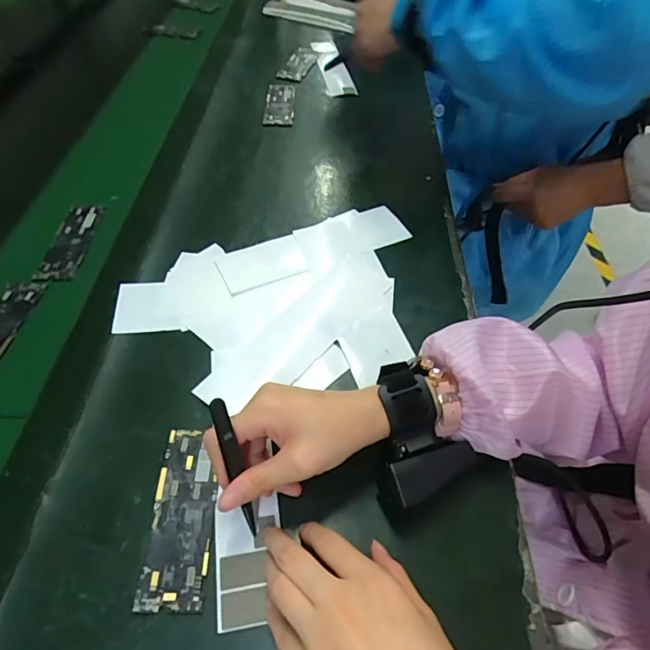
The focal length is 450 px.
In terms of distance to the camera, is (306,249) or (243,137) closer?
(306,249)

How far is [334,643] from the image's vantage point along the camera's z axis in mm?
227

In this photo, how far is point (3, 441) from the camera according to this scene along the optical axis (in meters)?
0.369

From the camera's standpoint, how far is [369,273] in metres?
0.475

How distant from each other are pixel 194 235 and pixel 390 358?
27.2cm

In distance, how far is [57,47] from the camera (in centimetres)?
152.2

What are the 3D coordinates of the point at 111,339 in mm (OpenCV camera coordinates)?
(-198, 14, 414)

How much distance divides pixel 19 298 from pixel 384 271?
1.236ft

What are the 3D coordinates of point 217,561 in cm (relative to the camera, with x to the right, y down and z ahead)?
(-7.4, 16.2, 30.6)

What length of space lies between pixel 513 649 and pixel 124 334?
1.273 ft

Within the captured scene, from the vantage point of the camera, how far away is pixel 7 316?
1.438 feet

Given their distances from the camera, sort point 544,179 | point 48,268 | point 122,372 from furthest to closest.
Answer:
point 544,179, point 48,268, point 122,372

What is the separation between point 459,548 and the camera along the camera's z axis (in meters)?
0.316

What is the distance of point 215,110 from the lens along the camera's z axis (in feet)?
2.216

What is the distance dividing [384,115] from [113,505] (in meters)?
0.573

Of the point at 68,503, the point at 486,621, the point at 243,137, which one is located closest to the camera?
the point at 486,621

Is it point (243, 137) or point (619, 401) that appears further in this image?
point (243, 137)

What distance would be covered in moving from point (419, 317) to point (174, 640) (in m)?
0.323

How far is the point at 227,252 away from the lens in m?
0.491

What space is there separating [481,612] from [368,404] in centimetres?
15.2

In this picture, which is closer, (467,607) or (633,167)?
(467,607)

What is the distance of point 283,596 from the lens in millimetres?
251

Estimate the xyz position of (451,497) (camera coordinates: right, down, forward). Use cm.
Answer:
(9.5, 12.9, 33.4)
